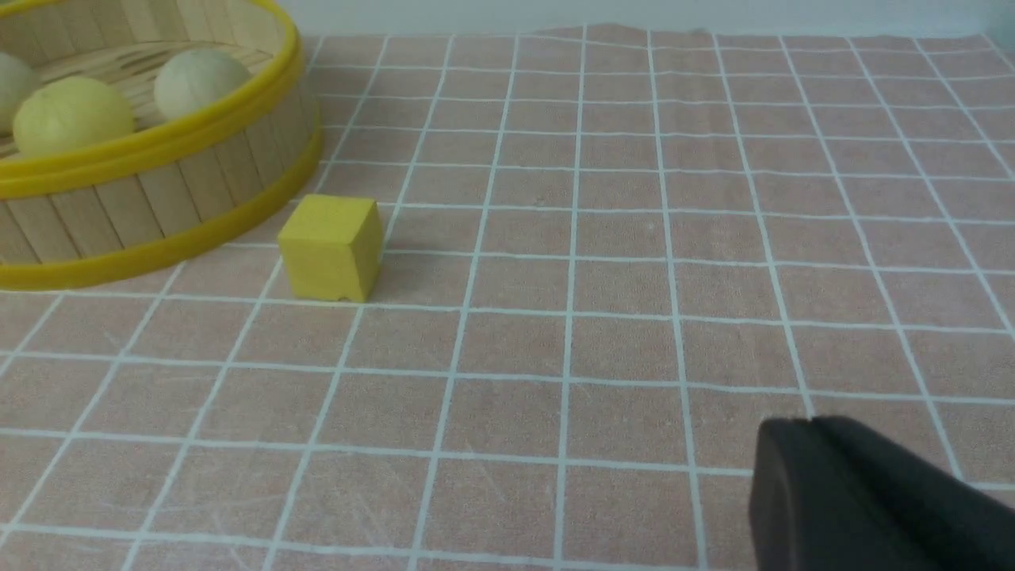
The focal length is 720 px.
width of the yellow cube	0.048 m
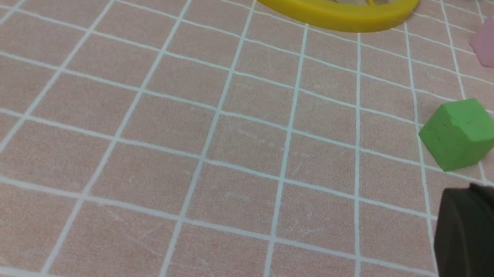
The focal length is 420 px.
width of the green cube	0.047 m
